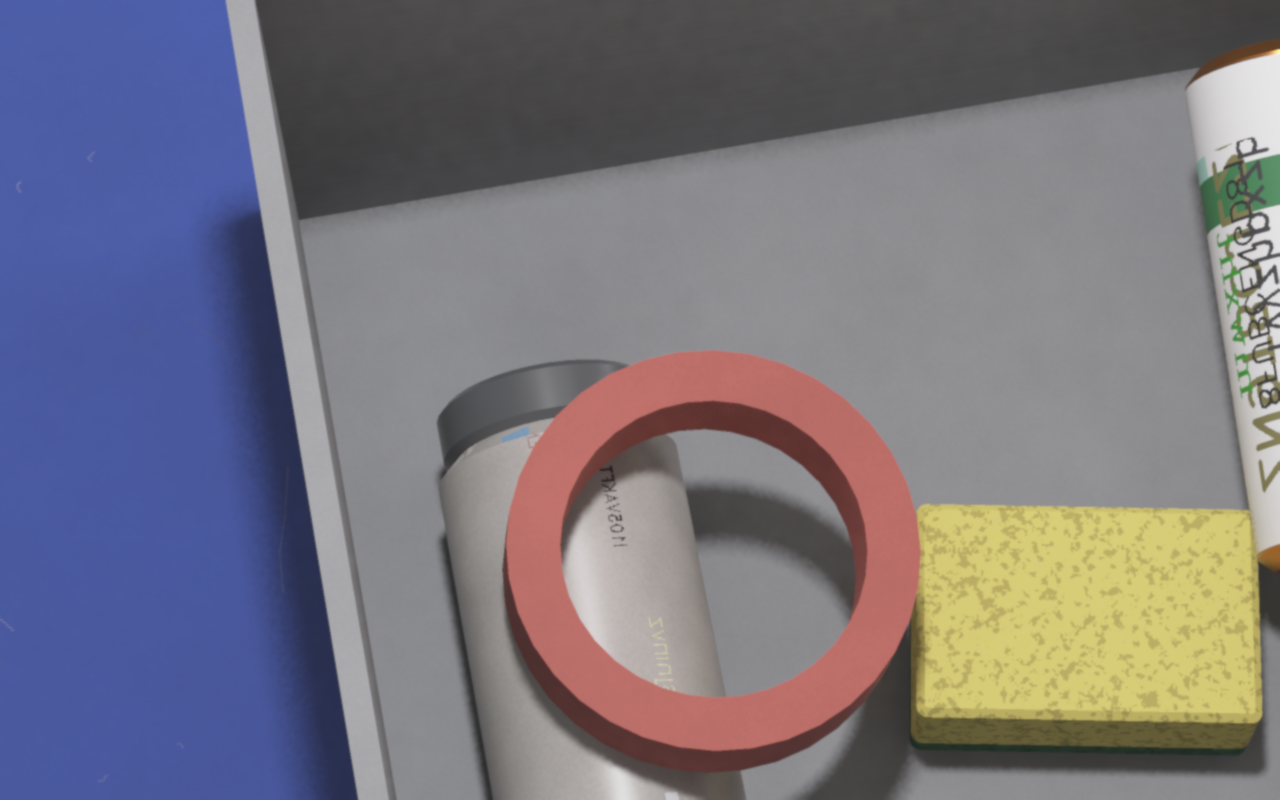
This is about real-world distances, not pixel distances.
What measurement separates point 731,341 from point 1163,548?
0.445 feet

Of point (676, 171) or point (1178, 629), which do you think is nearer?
point (1178, 629)

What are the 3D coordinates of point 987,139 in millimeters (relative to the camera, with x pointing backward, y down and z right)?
(-1201, -72, 96)

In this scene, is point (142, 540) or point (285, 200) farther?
point (142, 540)

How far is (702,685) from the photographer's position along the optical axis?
1.094m

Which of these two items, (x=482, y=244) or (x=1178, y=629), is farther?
(x=482, y=244)

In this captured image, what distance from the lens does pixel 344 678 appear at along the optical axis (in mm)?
974

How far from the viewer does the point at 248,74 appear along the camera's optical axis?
1.025m

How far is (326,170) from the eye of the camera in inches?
45.84

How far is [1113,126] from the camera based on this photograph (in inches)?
47.32

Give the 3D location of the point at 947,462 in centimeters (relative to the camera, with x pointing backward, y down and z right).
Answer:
(-116.8, 1.7, 8.3)

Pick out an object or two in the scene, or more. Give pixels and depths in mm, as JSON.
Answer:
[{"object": "sponge", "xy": [1085, 630], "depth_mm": 1116}]

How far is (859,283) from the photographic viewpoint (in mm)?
1186

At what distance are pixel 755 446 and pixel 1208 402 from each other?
4.85 inches

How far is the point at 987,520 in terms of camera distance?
112.6 cm

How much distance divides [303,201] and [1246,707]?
289 millimetres

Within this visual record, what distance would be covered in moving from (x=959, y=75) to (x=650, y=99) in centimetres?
8.8

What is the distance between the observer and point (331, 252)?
118.9 cm
